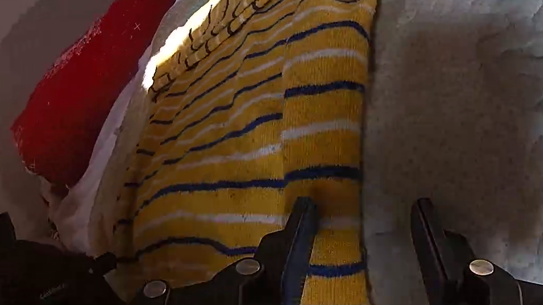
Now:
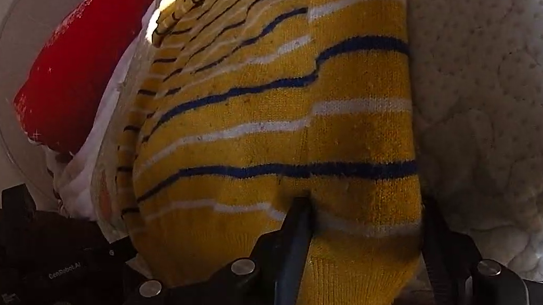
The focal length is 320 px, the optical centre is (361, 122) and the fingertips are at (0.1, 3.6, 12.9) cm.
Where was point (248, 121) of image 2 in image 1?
[234, 212]
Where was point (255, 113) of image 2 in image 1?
[239, 206]
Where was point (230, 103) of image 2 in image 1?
[219, 193]
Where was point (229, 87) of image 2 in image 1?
[218, 178]
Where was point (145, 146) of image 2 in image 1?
[145, 209]
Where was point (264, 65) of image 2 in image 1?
[247, 163]
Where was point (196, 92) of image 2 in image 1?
[190, 175]
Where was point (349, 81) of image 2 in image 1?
[312, 196]
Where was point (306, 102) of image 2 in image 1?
[279, 202]
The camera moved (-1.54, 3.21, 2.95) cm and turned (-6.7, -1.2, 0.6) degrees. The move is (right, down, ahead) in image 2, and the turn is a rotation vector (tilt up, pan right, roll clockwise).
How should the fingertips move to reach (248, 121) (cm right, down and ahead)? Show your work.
In image 1: (234, 212)
Lens distortion: too large to triangulate
Estimated depth ≈ 14.6 cm
Right of the camera ≈ -5.4 cm
Down from the camera ≈ 0.0 cm
From the fingertips = (right, down, depth) - fingertips = (-5.4, 0.0, 14.6) - (0.1, 3.6, 12.9) = (-5.5, -3.6, 1.7) cm
Would the fingertips close on that exact spot? no
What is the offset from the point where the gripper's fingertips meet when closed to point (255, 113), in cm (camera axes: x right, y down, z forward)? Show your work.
In image 1: (239, 206)
Lens distortion: too large to triangulate
Estimated depth ≈ 14.4 cm
Right of the camera ≈ -5.0 cm
Down from the camera ≈ -0.4 cm
From the fingertips = (right, down, depth) - fingertips = (-5.0, -0.4, 14.4) - (0.1, 3.6, 12.9) = (-5.1, -4.0, 1.5) cm
Would the fingertips close on that exact spot? no
